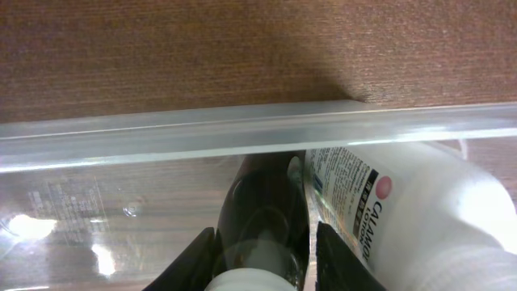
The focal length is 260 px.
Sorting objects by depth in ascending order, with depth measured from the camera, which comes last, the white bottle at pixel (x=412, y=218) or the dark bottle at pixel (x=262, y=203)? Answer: The dark bottle.
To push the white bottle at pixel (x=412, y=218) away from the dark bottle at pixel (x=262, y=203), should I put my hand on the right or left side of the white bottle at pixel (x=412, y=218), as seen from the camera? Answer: Left.
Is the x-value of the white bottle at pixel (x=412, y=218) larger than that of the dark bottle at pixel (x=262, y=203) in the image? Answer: Yes.
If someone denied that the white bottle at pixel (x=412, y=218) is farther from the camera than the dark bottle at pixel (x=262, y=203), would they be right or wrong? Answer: Right.
